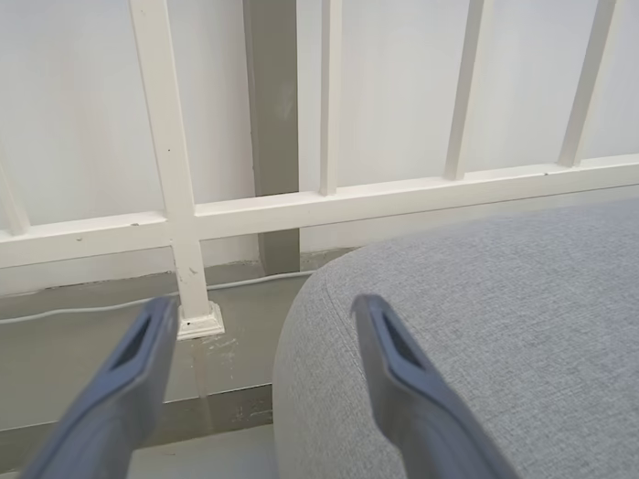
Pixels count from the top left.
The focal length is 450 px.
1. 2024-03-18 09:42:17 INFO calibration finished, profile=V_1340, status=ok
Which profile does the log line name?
V_1340
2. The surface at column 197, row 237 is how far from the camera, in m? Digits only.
0.585
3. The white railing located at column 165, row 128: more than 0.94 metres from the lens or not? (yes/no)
No.
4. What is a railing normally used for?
Keeping people from falling
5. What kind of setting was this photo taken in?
It looks like the edge of a room or landing, next to a barrier and a pale wall.
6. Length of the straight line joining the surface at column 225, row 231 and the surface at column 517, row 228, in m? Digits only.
0.370
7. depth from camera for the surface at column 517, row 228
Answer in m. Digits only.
0.332
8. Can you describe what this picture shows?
Two gripper fingers are in front of a rounded grey fabric-covered object, with a white railing, a thin pale cable on a grey ledge and a pale wall behind.
